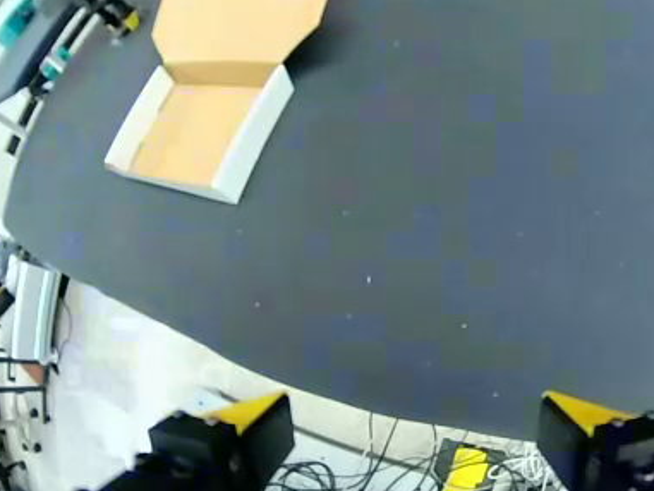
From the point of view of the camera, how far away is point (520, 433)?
0.752ft

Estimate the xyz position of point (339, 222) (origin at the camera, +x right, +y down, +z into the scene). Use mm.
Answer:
(10, -20, 313)

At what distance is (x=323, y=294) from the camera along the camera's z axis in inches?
11.87

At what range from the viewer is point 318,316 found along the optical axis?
298 millimetres

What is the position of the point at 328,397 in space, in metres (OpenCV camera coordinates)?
(-0.003, 0.125, 0.281)

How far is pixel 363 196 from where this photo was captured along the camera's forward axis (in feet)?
1.028

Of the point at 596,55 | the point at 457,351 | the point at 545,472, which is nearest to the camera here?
the point at 457,351

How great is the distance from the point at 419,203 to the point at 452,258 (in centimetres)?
5.5

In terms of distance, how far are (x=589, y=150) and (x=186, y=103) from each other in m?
0.461

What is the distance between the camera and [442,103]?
31.7 cm

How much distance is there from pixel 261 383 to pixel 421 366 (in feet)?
2.987

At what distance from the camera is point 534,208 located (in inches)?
10.60

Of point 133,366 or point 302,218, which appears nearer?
point 302,218

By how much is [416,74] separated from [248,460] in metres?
0.360

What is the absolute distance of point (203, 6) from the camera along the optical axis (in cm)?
34.6

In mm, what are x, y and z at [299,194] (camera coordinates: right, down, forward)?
(-26, -46, 331)

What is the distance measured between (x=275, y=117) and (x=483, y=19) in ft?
0.874

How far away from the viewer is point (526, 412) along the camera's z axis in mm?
232

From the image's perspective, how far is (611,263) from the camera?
23.8cm

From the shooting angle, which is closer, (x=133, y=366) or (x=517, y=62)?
(x=517, y=62)

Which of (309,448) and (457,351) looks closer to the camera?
(457,351)

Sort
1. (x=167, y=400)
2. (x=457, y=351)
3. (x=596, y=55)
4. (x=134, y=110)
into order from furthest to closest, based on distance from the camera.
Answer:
(x=167, y=400)
(x=134, y=110)
(x=596, y=55)
(x=457, y=351)

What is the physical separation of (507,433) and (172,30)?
56.5 centimetres
